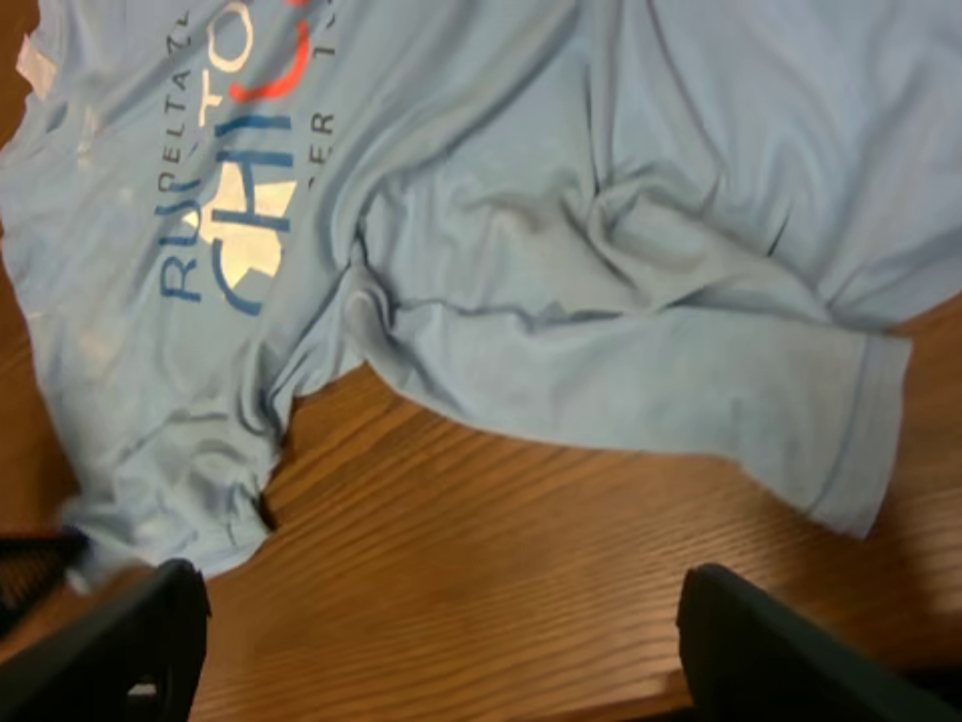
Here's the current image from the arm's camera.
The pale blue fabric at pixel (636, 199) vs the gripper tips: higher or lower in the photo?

higher

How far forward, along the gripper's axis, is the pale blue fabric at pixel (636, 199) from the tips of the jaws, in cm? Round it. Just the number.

22

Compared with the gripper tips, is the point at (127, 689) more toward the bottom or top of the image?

bottom

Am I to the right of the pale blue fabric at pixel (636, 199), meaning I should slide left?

no

